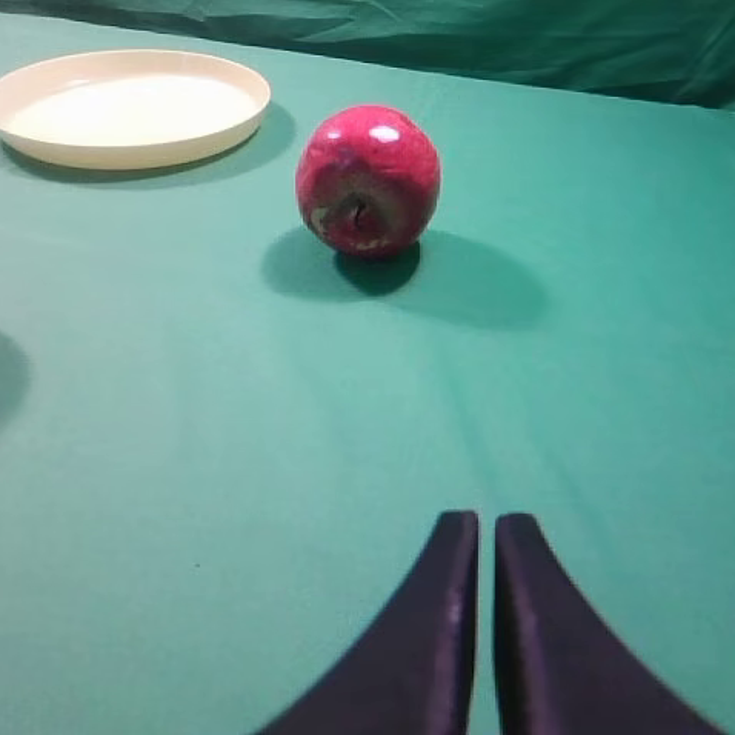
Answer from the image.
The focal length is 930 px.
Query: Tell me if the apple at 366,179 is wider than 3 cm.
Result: Yes
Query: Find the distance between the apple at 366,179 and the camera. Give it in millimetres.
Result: Roughly 439 mm.
